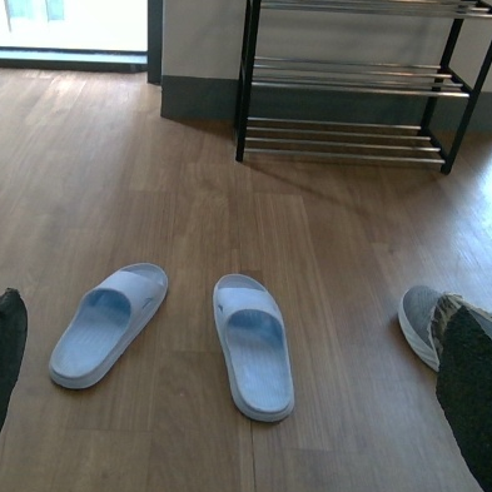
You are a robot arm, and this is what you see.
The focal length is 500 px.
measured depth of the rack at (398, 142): 128 cm.
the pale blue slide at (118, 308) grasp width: 10 cm.
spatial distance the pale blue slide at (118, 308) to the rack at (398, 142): 91 cm.
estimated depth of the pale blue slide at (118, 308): 72 cm.
